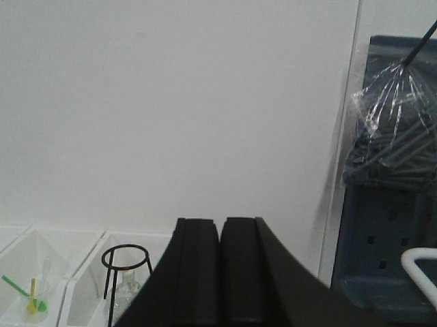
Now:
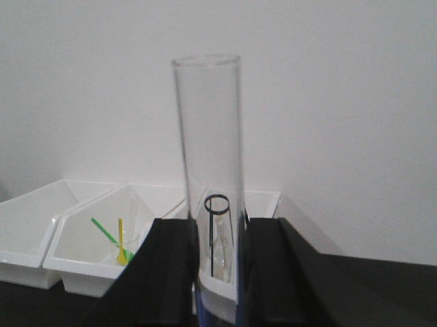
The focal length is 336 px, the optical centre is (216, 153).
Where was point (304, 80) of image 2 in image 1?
[201, 148]
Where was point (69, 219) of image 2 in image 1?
out of view
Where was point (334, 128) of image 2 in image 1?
[222, 187]
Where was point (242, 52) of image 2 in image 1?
[150, 120]
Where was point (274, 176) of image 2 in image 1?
[174, 223]
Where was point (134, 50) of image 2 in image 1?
[45, 106]
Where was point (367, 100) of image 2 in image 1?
[246, 168]
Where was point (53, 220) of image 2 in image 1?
out of view
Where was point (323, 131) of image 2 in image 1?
[214, 188]
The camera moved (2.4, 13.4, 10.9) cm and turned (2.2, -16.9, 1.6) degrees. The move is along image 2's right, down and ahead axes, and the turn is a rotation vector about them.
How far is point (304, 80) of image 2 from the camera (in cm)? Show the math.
In image 1: (201, 148)
Lens distortion: small
Without the rotation = (201, 148) rotated by (-2.2, 16.9, -1.6) degrees = (302, 160)
Parallax in y = 160 - 80 = 80 px
Pixels from centre = 160 - 153 = 7 px
Depth = (focal length * move down - pixels from centre * move ahead) / parallax = (336 * 13.4 - 7 * 10.9) / 80 = (4502.4 - 76.3) / 80 = 4426.1 / 80 = 55.3 cm
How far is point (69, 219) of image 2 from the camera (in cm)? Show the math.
In image 1: out of view, so can't triangulate
Depth by eye ≈ 52.2 cm
